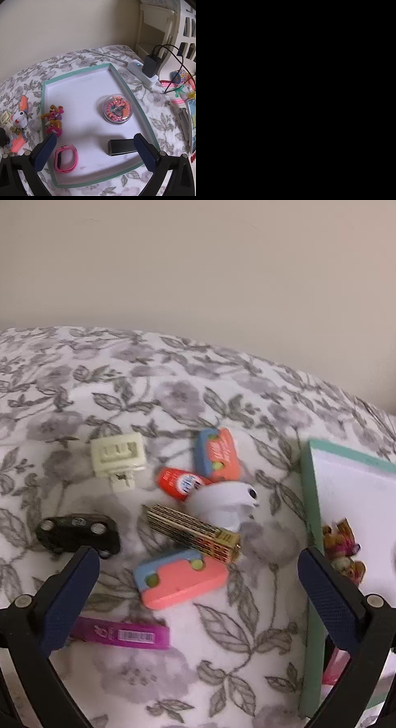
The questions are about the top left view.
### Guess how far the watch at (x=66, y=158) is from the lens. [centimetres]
16.0

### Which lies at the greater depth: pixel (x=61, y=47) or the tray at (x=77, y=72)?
pixel (x=61, y=47)

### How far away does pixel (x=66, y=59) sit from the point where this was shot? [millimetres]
371

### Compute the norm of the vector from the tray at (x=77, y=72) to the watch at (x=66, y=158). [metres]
0.241

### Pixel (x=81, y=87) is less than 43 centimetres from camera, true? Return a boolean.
True

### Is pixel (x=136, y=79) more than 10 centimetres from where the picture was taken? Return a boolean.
True

